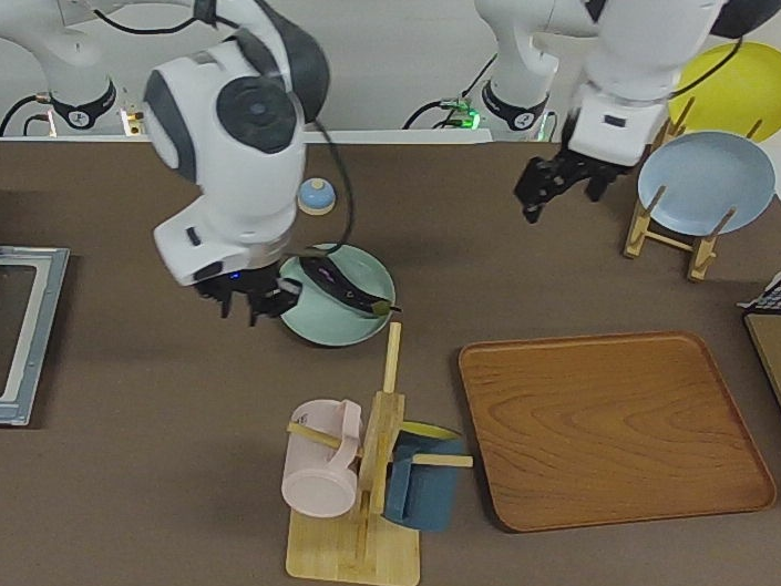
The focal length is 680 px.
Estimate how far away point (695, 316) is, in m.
1.043
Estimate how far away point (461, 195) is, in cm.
117.7
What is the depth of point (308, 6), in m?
1.710
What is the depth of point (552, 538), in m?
0.845
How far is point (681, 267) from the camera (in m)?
1.094
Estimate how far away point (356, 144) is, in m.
1.247
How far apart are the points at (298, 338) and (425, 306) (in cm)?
20.4
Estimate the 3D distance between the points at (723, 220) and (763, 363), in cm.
22.8
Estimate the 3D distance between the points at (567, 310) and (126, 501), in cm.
69.3
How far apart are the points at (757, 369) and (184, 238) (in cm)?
86.8
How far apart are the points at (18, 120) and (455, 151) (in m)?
0.917
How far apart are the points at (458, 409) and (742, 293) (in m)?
0.517
